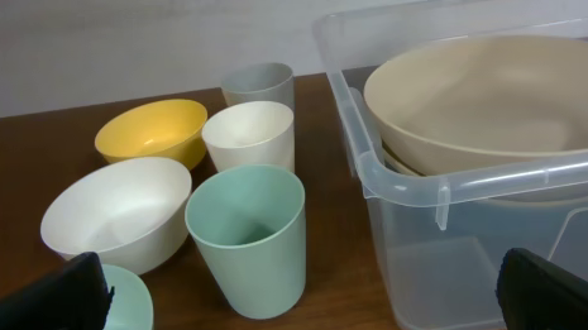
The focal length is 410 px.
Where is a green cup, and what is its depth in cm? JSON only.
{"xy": [245, 216], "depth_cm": 29.7}
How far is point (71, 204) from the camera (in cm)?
34.5
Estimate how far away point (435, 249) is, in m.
0.20
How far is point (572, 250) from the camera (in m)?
0.21
